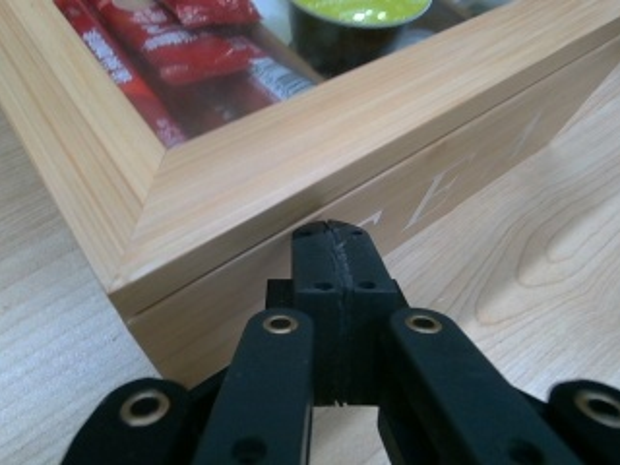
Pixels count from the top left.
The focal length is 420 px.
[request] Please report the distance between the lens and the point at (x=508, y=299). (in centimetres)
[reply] That's 18.3 cm.
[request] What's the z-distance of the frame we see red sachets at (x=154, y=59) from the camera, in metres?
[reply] 0.116 m, roughly.
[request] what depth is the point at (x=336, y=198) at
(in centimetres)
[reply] About 9.5 cm from the camera.
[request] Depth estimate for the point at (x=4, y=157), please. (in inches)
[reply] Roughly 7.2 in from the viewpoint.
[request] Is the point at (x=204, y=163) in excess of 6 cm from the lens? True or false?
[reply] True
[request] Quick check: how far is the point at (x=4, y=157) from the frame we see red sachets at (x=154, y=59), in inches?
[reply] About 4.6 in.
